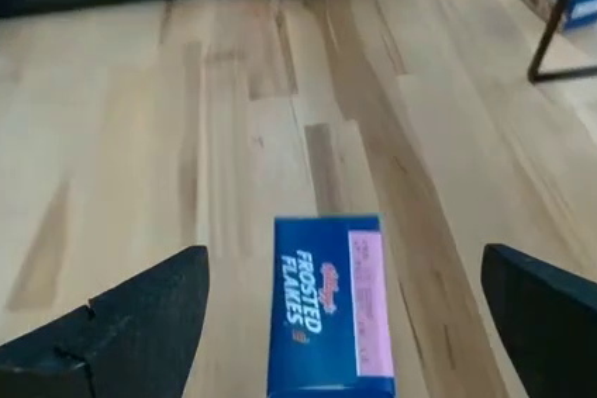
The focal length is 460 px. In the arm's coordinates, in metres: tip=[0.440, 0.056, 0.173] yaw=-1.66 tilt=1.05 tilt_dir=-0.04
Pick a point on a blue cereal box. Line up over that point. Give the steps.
Blue cereal box: pixel (331, 379)
Where the gripper would land: (352, 344)
Offset right in the picture ≈ -0.007 m
Offset up in the picture ≈ -0.011 m
Picture right, in the arm's axes = (cos(yaw), sin(yaw)) = (cos(-1.66), sin(-1.66)) = (-0.089, -0.996)
Picture up, in the arm's axes = (-sin(yaw), cos(yaw)) = (0.996, -0.089)
Move = offset right × picture right + offset up × picture up = -0.007 × (-0.089, -0.996) + (-0.011) × (0.996, -0.089) = (-0.010, 0.008) m
Target = tip + move = (0.440, 0.056) + (-0.010, 0.008) = (0.430, 0.064) m
Length of the move = √((-0.010)² + 0.008²) = 0.013 m
Lined up already (within 0.02 m)? 0.013 < 0.02, so yes
